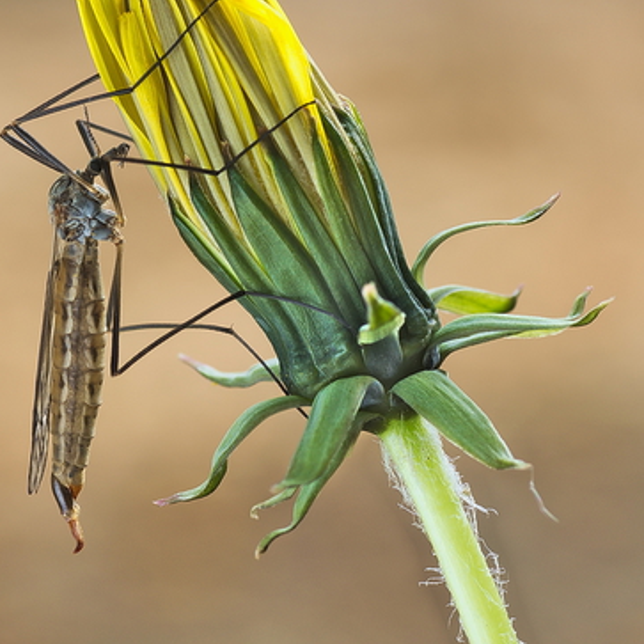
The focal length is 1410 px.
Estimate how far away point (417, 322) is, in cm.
5.6
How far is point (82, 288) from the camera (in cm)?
7.6
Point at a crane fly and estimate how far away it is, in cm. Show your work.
Pixel: (86, 291)
Endpoints: (75, 552), (192, 20)
Apparent size = sqrt((192 - 75)^2 + (552 - 20)^2) = 545 px
Physical size ≈ 2.9 cm
Depth = focal length * physical size / apparent size = 1410 * 2.9 / 545 = 7.5 cm
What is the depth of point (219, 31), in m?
0.057
